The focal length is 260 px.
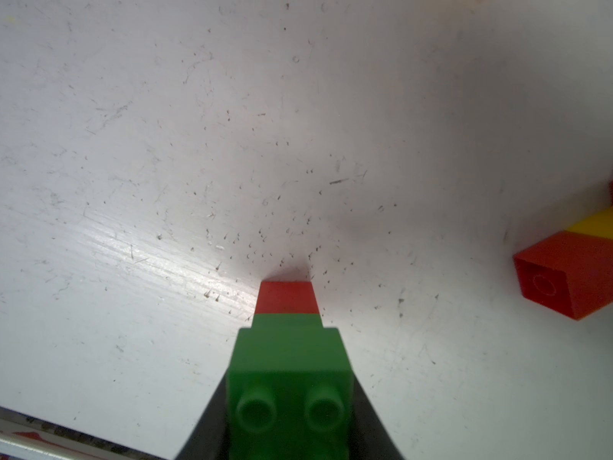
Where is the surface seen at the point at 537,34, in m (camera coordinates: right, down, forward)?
(0.137, -0.109, 0.163)

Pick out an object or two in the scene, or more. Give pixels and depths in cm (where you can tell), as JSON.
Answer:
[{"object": "green brick", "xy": [287, 358], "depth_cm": 6.8}, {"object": "red brick", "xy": [287, 296]}]

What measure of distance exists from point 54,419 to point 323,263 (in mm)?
192

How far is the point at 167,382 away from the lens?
161 mm

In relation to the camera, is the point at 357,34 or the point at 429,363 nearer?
the point at 357,34

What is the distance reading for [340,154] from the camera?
0.155 metres

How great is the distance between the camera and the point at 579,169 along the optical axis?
184 mm

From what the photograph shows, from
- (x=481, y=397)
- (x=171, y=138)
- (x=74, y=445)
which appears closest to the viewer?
(x=171, y=138)

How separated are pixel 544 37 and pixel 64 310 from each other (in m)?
0.323

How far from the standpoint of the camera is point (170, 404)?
163mm

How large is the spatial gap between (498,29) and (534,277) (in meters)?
0.144

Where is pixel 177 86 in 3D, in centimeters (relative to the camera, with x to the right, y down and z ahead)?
(-7.0, -7.2, 13.3)

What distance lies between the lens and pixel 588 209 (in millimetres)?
190

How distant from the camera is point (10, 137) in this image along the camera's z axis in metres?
0.123

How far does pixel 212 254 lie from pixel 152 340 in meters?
0.064

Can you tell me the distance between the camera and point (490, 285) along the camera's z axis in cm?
18.8

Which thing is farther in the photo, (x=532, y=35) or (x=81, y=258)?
(x=532, y=35)

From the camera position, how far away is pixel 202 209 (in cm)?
14.6
